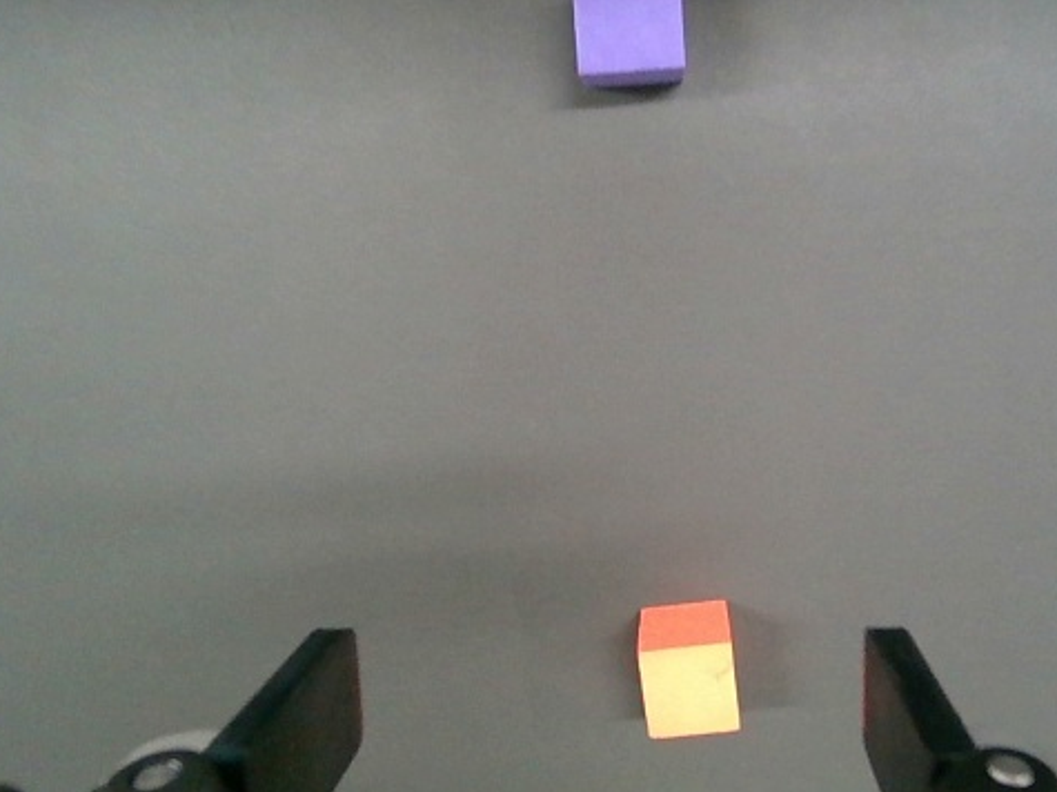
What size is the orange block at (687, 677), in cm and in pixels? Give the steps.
Real span ≈ 8.4 cm
Endpoints: (680, 605), (693, 737)
Apparent span = sqrt((693 - 680)^2 + (737 - 605)^2) = 133 px
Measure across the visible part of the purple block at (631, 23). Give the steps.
Real span ≈ 6.2 cm
Endpoints: (572, 26), (683, 21)
Apparent span = sqrt((683 - 572)^2 + (26 - 21)^2) = 111 px
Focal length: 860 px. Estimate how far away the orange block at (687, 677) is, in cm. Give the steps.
Depth = focal length * real span / apparent span = 860 * 8.4 / 133 = 54.3 cm
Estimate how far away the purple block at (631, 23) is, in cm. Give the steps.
Depth = focal length * real span / apparent span = 860 * 6.2 / 111 = 48.0 cm
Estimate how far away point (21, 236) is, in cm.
56.8
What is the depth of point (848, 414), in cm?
57.8
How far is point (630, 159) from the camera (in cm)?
55.2
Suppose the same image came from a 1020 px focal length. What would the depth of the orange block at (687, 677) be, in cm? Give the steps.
Depth = focal length * real span / apparent span = 1020 * 8.4 / 133 = 64.4 cm
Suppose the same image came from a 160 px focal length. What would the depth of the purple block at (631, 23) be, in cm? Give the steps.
Depth = focal length * real span / apparent span = 160 * 6.2 / 111 = 8.9 cm
